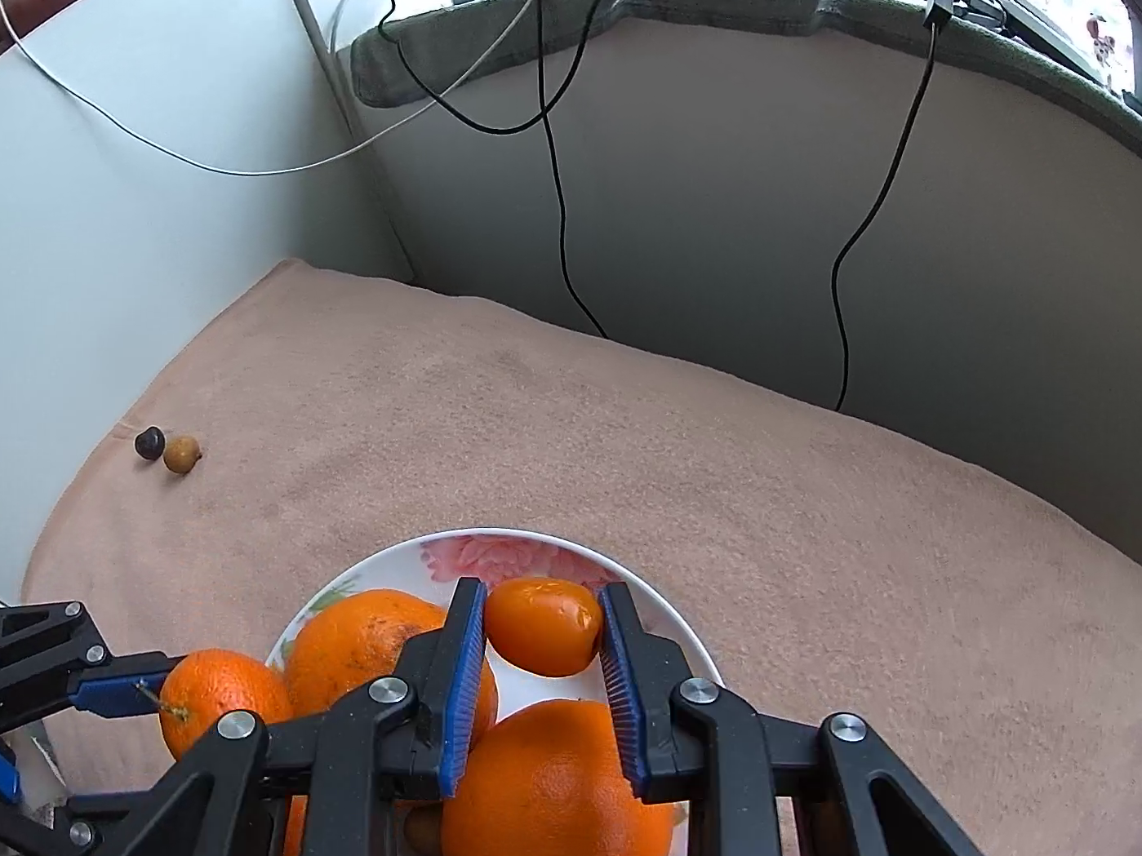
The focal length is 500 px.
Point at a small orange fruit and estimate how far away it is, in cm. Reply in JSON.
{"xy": [544, 624], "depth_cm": 10.2}
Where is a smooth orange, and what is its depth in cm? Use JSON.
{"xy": [553, 853], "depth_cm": 8.9}
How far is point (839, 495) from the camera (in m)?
0.190
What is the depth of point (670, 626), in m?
0.150
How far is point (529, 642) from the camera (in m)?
0.102
